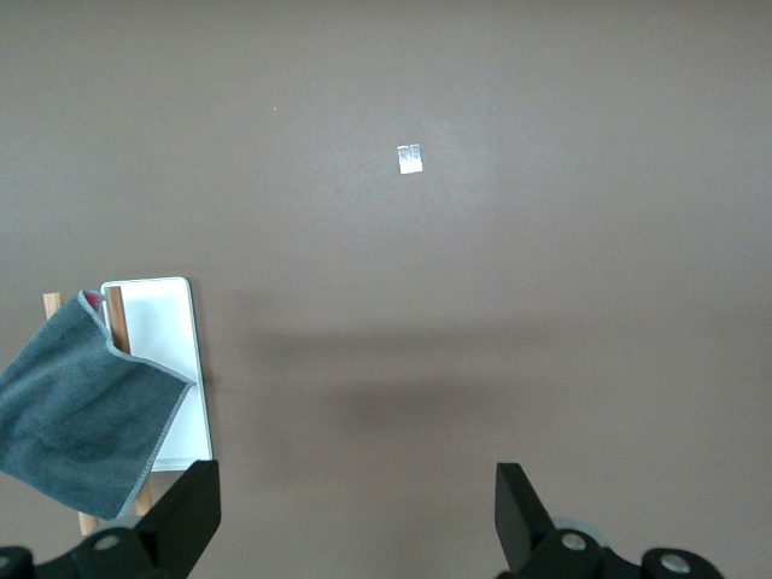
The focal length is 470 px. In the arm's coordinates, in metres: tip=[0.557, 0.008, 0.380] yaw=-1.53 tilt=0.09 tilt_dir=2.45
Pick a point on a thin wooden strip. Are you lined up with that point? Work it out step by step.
Thin wooden strip: pixel (118, 315)
Going straight down, the gripper lands at: (400, 296)
Gap right in the image ≈ -0.278 m
Gap up in the image ≈ 0.000 m
Image right, in the arm's axes = (cos(yaw), sin(yaw)) = (cos(-1.53), sin(-1.53)) = (0.041, -0.999)
Image up, in the arm's axes = (-sin(yaw), cos(yaw)) = (0.999, 0.041)
Move = gap right × image right + gap up × image up = -0.278 × (0.041, -0.999) + 0.000 × (0.999, 0.041) = (-0.011, 0.278) m
New position = tip + move = (0.557, 0.008) + (-0.011, 0.278) = (0.546, 0.286) m
Length of the move = √((-0.011)² + 0.278²) = 0.278 m
Lined up (within 0.02 m)? 0.278 ≥ 0.02, so no
